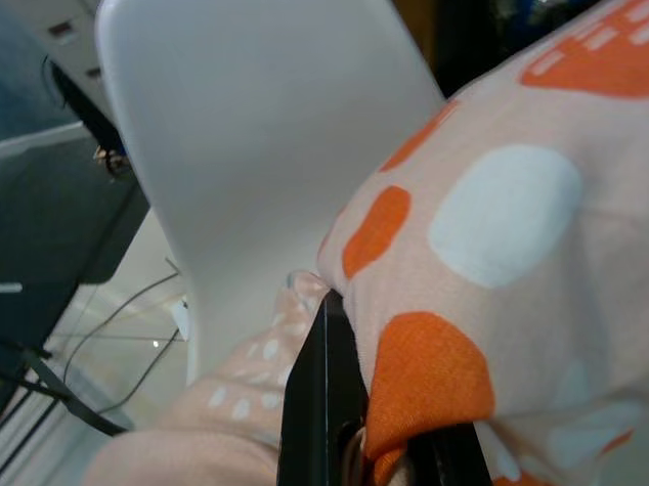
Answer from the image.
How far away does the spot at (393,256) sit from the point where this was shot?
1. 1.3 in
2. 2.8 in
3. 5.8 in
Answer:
2
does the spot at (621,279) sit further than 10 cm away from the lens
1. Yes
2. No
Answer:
2
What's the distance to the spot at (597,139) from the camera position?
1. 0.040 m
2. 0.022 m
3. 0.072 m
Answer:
3
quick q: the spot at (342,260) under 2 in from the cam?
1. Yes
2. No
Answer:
2
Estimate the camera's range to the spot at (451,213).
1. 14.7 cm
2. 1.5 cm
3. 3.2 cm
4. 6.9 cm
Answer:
4
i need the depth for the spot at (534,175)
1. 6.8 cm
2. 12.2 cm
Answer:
1
